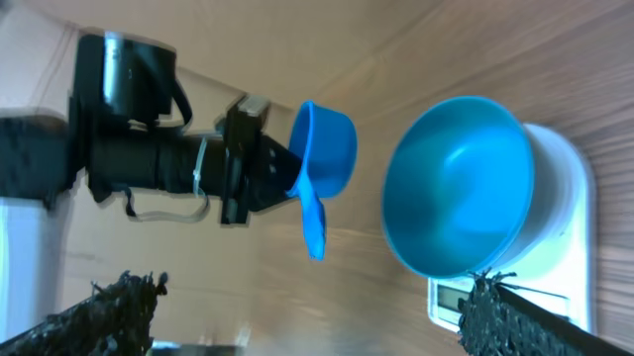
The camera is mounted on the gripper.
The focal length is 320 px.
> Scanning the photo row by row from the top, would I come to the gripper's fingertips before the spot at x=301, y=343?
yes
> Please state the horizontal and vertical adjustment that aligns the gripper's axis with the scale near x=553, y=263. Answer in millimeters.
197 mm to the right and 104 mm down
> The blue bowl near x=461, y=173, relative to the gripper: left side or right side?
right
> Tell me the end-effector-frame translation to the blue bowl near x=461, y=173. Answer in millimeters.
158 mm to the right, 71 mm down and 248 mm forward
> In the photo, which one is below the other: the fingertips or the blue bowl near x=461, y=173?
the fingertips
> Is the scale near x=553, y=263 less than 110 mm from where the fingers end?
no
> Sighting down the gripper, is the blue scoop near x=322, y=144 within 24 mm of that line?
yes
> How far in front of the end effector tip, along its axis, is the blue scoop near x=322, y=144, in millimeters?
about 170 mm
